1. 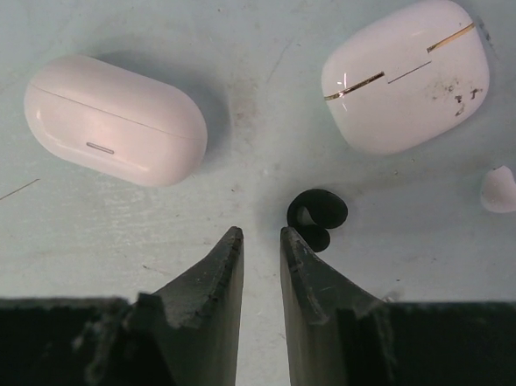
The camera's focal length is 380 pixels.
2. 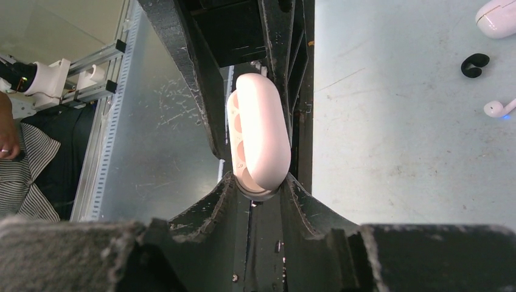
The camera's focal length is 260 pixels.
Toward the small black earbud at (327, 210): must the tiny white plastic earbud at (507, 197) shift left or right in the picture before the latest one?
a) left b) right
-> a)
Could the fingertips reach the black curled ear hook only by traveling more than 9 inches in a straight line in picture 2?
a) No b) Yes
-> b)
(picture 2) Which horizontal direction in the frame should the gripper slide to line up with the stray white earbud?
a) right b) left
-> a)
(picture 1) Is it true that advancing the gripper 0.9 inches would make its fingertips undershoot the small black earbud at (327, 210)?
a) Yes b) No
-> b)
